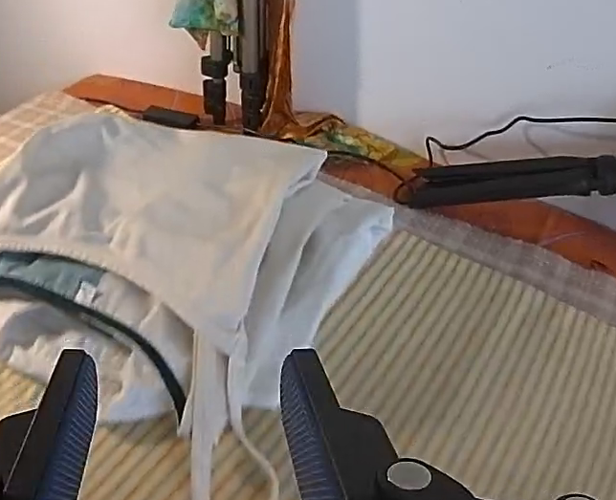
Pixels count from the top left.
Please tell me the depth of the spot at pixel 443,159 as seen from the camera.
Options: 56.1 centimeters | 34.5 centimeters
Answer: 56.1 centimeters
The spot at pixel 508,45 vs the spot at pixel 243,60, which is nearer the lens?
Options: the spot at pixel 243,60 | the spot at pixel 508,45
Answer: the spot at pixel 508,45
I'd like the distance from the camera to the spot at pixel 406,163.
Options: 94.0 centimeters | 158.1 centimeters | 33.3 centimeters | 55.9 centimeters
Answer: 55.9 centimeters
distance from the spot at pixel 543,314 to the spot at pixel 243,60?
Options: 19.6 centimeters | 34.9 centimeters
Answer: 34.9 centimeters
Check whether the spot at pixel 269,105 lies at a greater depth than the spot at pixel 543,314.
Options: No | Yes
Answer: Yes
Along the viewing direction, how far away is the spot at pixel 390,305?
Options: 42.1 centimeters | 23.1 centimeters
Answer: 42.1 centimeters
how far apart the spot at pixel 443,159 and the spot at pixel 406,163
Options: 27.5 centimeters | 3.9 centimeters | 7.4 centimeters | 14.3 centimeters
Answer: 3.9 centimeters
